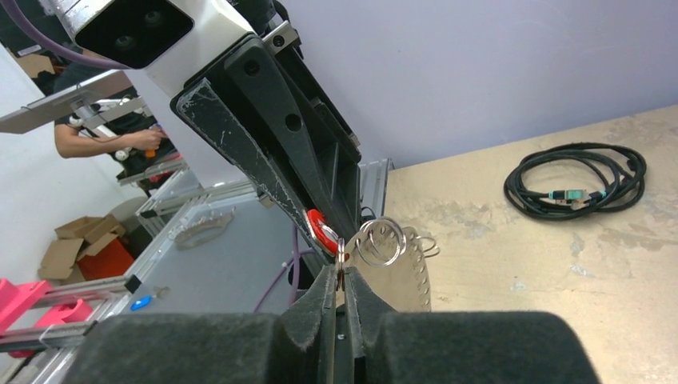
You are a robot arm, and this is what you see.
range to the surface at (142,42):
16.4 centimeters
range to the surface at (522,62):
60.3 centimeters
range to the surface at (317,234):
16.3 centimeters
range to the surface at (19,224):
218.3 centimeters
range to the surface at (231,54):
17.0 centimeters
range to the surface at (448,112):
67.2 centimeters
